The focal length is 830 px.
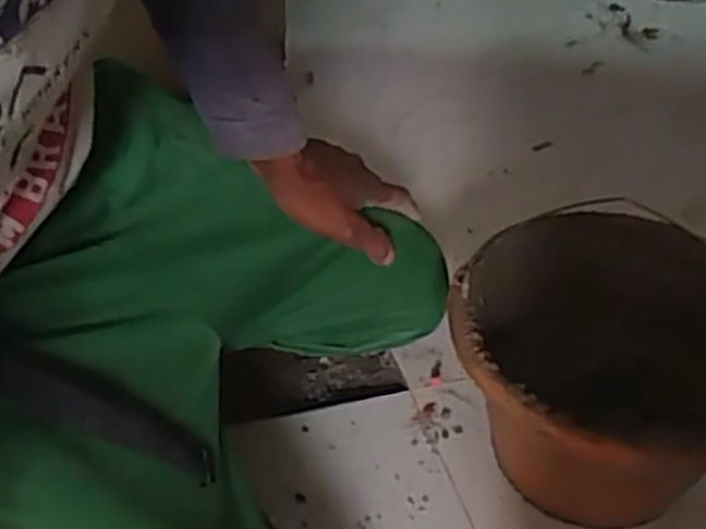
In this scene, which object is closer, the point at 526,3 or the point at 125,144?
the point at 125,144

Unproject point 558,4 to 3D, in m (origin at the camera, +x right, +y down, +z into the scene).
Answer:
(0.349, -0.449, 1.488)

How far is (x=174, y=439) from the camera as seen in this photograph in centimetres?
52.6

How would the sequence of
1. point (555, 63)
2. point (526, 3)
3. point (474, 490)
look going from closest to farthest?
point (474, 490) < point (555, 63) < point (526, 3)

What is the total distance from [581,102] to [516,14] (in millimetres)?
308

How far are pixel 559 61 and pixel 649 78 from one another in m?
0.134

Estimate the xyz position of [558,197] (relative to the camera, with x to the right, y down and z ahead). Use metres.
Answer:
(0.247, -0.082, 1.049)

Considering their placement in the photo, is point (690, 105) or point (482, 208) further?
point (690, 105)

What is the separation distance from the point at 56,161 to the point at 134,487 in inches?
7.73

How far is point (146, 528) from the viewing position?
0.453 metres

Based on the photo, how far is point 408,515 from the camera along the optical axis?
687 mm

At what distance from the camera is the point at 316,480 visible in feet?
2.328

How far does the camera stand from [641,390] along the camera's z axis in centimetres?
66.8

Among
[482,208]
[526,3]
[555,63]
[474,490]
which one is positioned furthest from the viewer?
[526,3]

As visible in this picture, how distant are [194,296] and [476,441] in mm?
290

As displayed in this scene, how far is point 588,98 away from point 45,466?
1.013m

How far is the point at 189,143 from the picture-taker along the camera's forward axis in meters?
0.680

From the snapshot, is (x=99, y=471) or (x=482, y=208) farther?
(x=482, y=208)

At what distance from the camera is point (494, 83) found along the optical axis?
127.3 centimetres

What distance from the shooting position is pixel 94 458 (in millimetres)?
471

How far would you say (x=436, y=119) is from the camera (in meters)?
1.185

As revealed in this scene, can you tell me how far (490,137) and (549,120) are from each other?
102mm

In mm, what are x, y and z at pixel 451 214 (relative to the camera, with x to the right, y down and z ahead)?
(116, -59, 1016)
